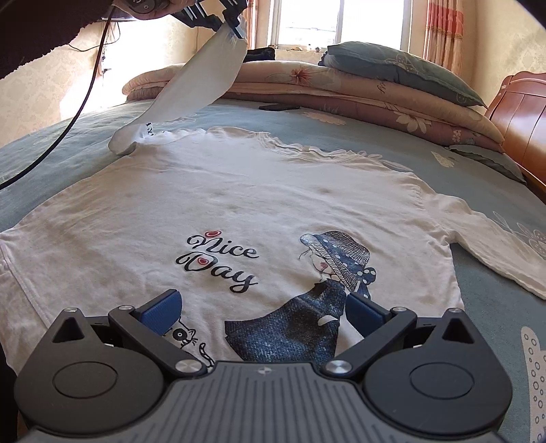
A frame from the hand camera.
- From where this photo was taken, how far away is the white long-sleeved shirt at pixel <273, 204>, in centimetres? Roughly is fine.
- 27 centimetres from the camera.
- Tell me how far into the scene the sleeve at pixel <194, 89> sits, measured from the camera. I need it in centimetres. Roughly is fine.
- Somewhere near 34 centimetres.
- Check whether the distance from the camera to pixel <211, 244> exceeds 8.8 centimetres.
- Yes.
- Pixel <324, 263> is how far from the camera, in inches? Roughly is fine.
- Roughly 8 inches.
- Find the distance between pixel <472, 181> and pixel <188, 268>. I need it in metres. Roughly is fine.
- Roughly 0.63 metres.
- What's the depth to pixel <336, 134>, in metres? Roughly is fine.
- Maybe 0.58 metres.
